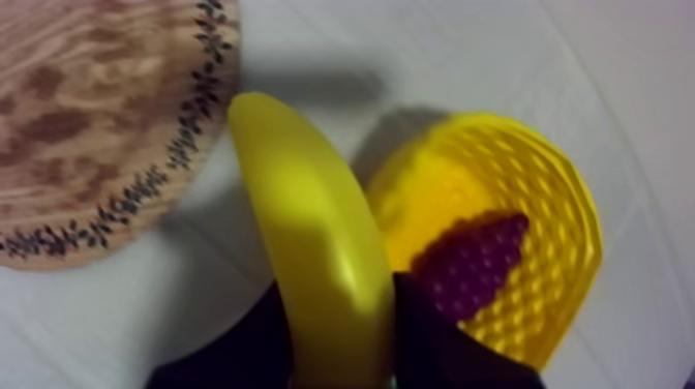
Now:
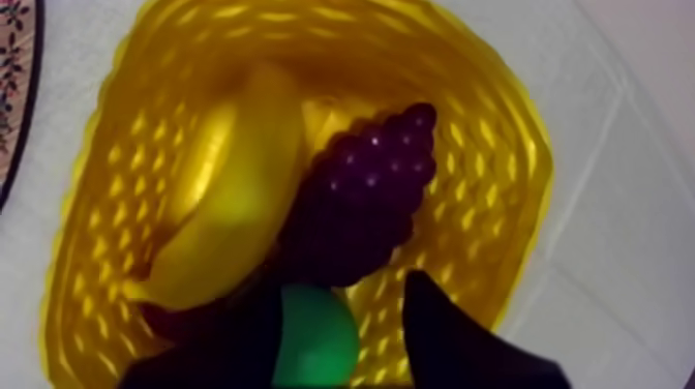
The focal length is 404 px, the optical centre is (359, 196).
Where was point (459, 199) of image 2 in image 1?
[532, 271]
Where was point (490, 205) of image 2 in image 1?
[554, 277]
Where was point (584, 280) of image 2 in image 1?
[588, 338]
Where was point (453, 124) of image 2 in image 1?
[539, 222]
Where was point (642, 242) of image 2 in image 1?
[633, 315]
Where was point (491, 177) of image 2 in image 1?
[557, 259]
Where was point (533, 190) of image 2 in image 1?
[585, 273]
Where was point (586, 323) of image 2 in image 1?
[584, 371]
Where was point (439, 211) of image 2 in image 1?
[516, 277]
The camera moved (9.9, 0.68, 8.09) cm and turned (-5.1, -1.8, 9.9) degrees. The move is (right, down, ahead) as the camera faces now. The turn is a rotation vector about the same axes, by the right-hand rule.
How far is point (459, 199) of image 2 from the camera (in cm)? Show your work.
Same point in image 1: (532, 271)
Lens distortion: too large to triangulate
Depth by eye: about 21.5 cm
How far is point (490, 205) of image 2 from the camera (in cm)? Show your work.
Same point in image 1: (554, 277)
Lens distortion: too large to triangulate
Depth by eye: about 19.8 cm
